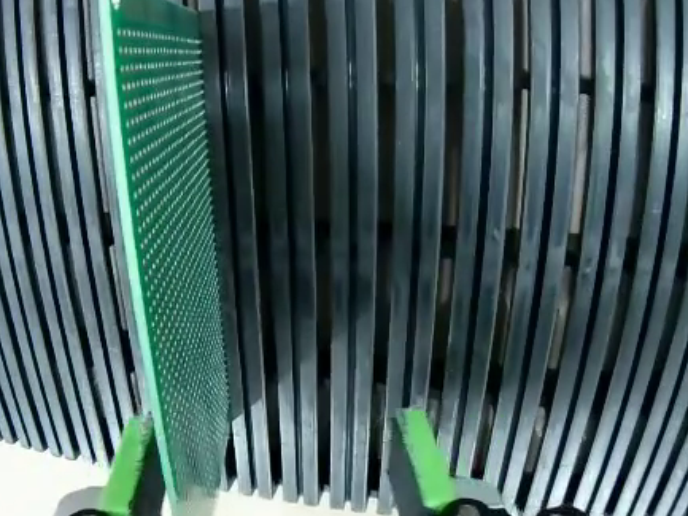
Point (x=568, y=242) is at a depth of 5.7 in.
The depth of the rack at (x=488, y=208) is 5.5 in.
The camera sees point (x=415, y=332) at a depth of 6.1 in.
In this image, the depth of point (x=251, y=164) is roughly 5.7 in.
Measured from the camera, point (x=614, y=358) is 5.9 in away.
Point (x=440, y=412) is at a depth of 6.5 in.
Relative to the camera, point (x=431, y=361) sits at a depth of 6.2 in.
